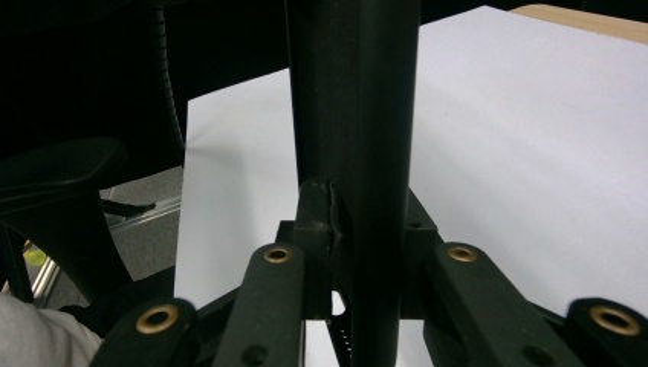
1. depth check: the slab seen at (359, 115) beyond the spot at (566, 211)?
No.
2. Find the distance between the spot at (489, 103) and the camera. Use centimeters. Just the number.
32.3
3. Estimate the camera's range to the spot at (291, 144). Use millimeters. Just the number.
341
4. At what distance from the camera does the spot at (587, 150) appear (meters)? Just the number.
0.247
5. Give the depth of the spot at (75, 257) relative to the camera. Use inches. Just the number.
13.9
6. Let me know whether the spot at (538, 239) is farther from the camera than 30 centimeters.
No.
